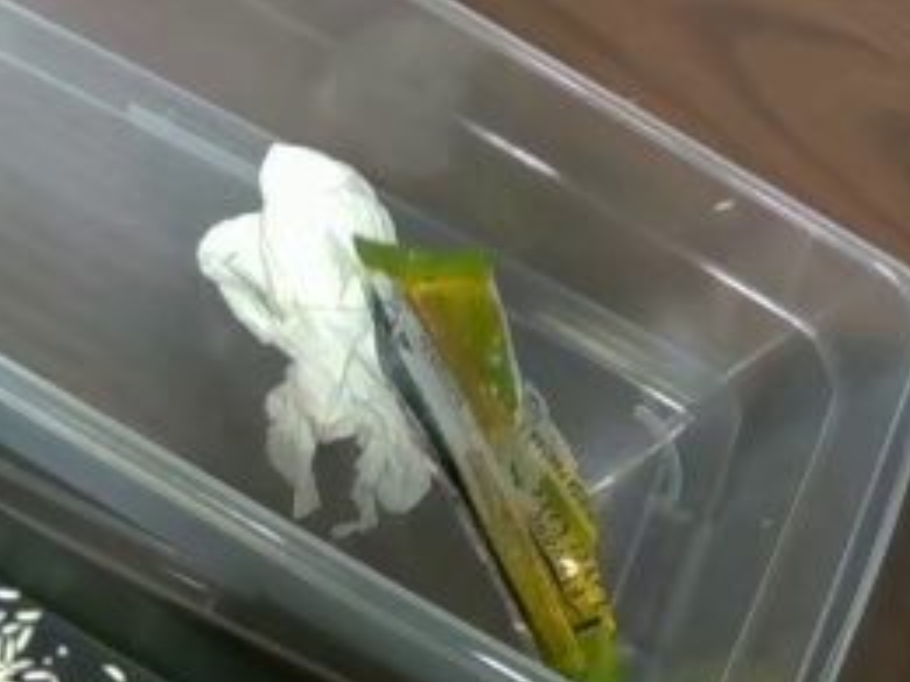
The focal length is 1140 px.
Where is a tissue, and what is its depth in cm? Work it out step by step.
Position in the image: (278, 264)
Opposite edges: (266, 164), (391, 513)
Apparent size = √((391 − 266)² + (513 − 164)²) = 371 px
Physical size ≈ 10.2 cm
Depth = focal length × physical size / apparent size = 1140 × 10.2 / 371 = 31.3 cm
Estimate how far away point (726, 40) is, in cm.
42.6
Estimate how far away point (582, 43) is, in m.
0.411
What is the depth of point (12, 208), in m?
0.340
